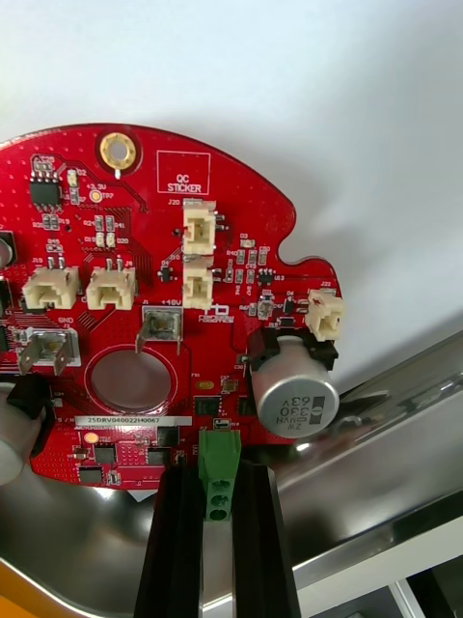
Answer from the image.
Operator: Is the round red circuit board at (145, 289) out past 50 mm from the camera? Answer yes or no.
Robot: yes
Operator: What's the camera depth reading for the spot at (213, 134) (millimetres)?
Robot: 86 mm.
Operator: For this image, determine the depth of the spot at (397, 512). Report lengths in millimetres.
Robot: Roughly 100 mm.
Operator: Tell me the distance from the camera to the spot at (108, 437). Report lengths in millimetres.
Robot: Its depth is about 105 mm.
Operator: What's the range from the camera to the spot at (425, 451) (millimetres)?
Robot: I'd estimate 104 mm.
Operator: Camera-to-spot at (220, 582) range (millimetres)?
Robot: 105 mm from the camera.
